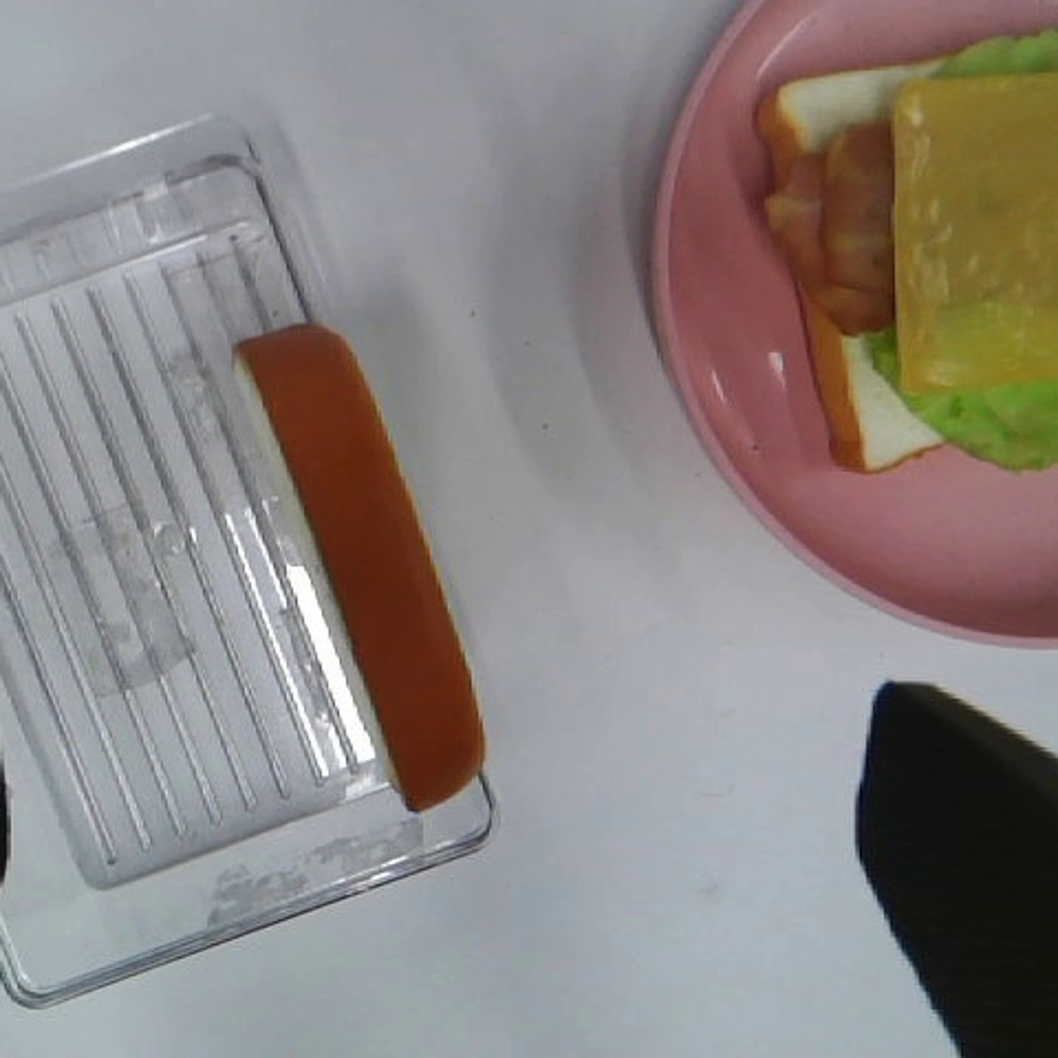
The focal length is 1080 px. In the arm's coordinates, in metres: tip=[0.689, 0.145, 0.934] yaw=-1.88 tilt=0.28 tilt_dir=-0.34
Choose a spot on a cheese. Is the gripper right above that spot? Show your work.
Cheese: at (1017, 210)
Spot straight below the gripper: (420, 628)
Gap right in the image ≈ 0.156 m
Gap up in the image ≈ 0.090 m
Image right, in the arm's axes = (cos(yaw), sin(yaw)) = (cos(-1.88), sin(-1.88)) = (-0.304, -0.953)
Image up, in the arm's axes = (-sin(yaw), cos(yaw)) = (0.953, -0.304)
Move = gap right · image right + gap up · image up = 0.156 · (-0.304, -0.953) + 0.090 · (0.953, -0.304) = (0.038, -0.176) m
Target = tip + move = (0.689, 0.145) + (0.038, -0.176) = (0.727, -0.031) m
Length of the move = √(0.038² + (-0.176)²) = 0.180 m
Lined up (within 0.02 m)? 0.180 ≥ 0.02, so no
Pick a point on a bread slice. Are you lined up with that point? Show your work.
Bread slice: at (873, 430)
Spot straight below the gripper: (420, 628)
Gap right in the image ≈ 0.125 m
Gap up in the image ≈ 0.032 m
Image right, in the arm's axes = (cos(yaw), sin(yaw)) = (cos(-1.88), sin(-1.88)) = (-0.304, -0.953)
Image up, in the arm's axes = (-sin(yaw), cos(yaw)) = (0.953, -0.304)
Move = gap right · image right + gap up · image up = 0.125 · (-0.304, -0.953) + 0.032 · (0.953, -0.304) = (-0.008, -0.129) m
Target = tip + move = (0.689, 0.145) + (-0.008, -0.129) = (0.681, 0.016) m
Length of the move = √((-0.008)² + (-0.129)²) = 0.129 m
Lined up (within 0.02 m)? 0.129 ≥ 0.02, so no
